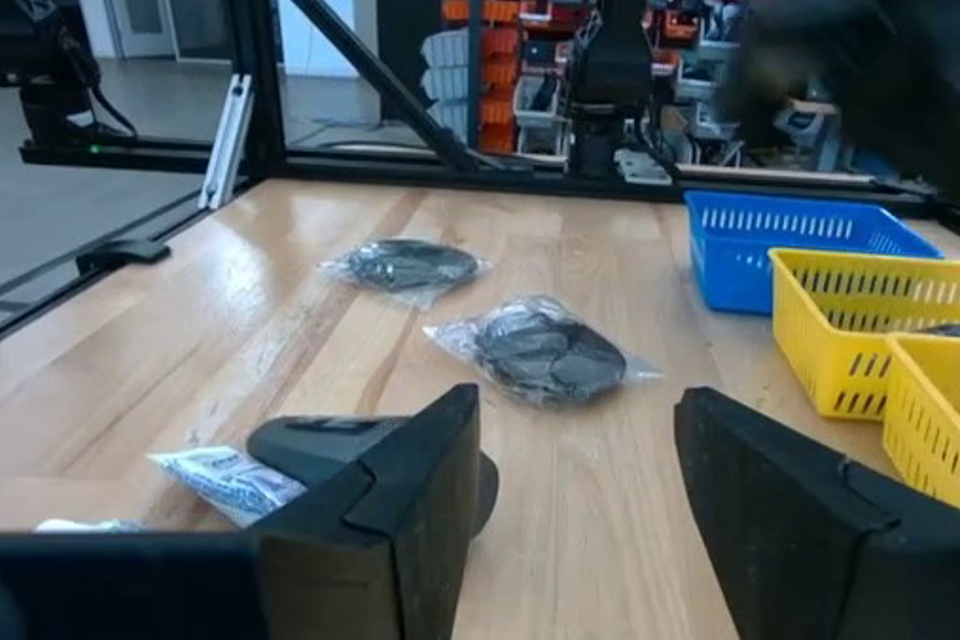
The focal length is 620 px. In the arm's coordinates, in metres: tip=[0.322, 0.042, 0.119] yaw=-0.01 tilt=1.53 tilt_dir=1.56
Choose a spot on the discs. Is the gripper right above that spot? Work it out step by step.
Discs: at (404, 260)
Where the gripper would land: below the image
Gap right in the image ≈ -0.099 m
Gap up in the image ≈ 0.379 m
Image right, in the arm's axes = (cos(yaw), sin(yaw)) = (cos(-0.01), sin(-0.01)) = (1.000, -0.010)
Image up, in the arm's axes = (-sin(yaw), cos(yaw)) = (0.010, 1.000)
Move = gap right × image right + gap up × image up = -0.099 × (1.000, -0.010) + 0.379 × (0.010, 1.000) = (-0.095, 0.380) m
Target = tip + move = (0.322, 0.042) + (-0.095, 0.380) = (0.227, 0.422) m
Distance to move = √((-0.095)² + 0.380²) = 0.392 m
Lined up (within 0.02 m)? 0.392 ≥ 0.02, so no
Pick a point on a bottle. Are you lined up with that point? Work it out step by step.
Bottle: at (317, 440)
Where the gripper would land: below the image
Gap right in the image ≈ -0.092 m
Gap up in the image ≈ 0.122 m
Image right, in the arm's axes = (cos(yaw), sin(yaw)) = (cos(-0.01), sin(-0.01)) = (1.000, -0.010)
Image up, in the arm's axes = (-sin(yaw), cos(yaw)) = (0.010, 1.000)
Move = gap right × image right + gap up × image up = -0.092 × (1.000, -0.010) + 0.122 × (0.010, 1.000) = (-0.091, 0.123) m
Target = tip + move = (0.322, 0.042) + (-0.091, 0.123) = (0.231, 0.165) m
Distance to move = √((-0.091)² + 0.123²) = 0.153 m
Lined up (within 0.02 m)? 0.153 ≥ 0.02, so no
